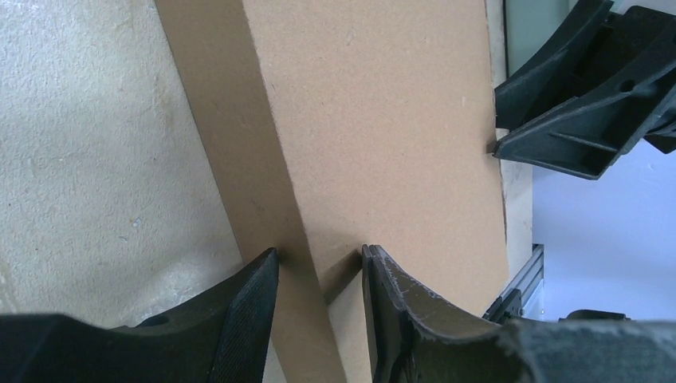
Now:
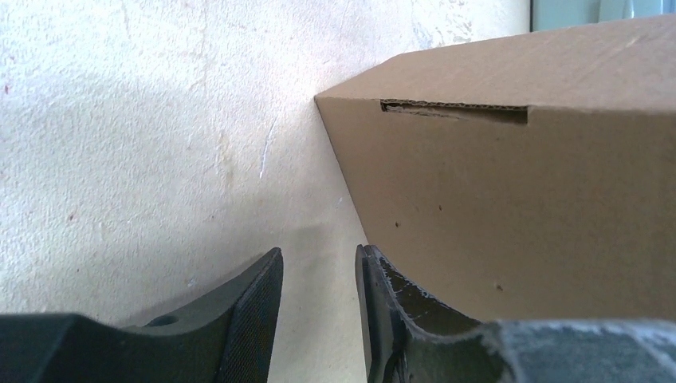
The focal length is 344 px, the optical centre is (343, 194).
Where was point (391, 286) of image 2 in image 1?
on the gripper
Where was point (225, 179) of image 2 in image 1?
[165, 122]
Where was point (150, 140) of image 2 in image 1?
[76, 80]
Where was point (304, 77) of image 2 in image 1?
hidden
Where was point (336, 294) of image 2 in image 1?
hidden
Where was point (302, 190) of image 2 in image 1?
hidden
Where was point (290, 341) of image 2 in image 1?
hidden
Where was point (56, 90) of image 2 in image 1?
out of view
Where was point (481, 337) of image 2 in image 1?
on the gripper
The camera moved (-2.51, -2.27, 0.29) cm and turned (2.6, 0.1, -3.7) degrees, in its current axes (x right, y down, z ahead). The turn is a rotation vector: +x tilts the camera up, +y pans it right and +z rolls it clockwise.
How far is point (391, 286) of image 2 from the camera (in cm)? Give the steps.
Match in image 1: it moves with the camera, so can't triangulate
Depth by eye ≈ 9.9 cm
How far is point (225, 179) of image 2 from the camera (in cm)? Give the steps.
Match in image 1: (165, 122)
Lens distortion: small
With the camera's turn undone = (165, 122) rotated by (-2.6, -0.1, 3.7) degrees = (170, 127)
Parallax in x = 170 - 225 = -55 px
Pixels from centre = 170 - 343 = -173 px
Depth = (focal length * move right - pixels from centre * move ahead) / parallax = (344 * (-2.51) - (-173) * 0.29) / (-55) = (-863.44 - (-50.17)) / (-55) = -813.27 / (-55) = 14.8 cm
